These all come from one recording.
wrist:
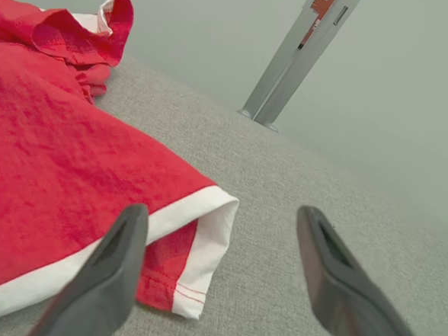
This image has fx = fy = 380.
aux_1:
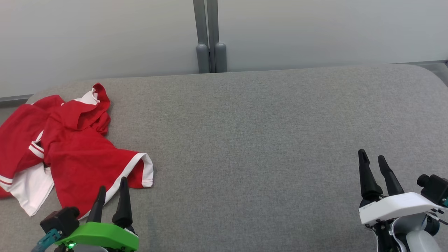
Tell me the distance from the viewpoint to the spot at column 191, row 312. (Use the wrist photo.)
~19.4 cm
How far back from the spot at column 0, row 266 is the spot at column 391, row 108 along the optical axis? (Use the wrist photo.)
~63.5 cm
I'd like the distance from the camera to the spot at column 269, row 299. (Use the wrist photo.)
~24.1 cm
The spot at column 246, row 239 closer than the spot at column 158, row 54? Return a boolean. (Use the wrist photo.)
true
